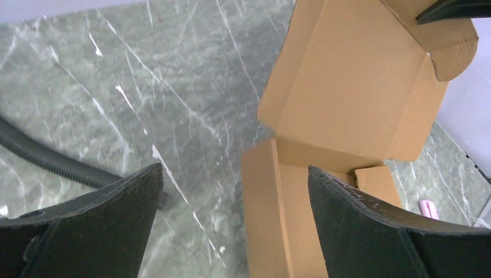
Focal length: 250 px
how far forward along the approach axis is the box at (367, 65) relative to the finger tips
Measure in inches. approx. 7.5 in
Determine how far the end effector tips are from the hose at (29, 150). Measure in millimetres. approx. 290 mm
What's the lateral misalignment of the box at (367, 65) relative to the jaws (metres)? 0.158 m to the right
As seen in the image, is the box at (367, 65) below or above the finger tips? above
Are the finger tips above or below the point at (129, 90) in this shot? below
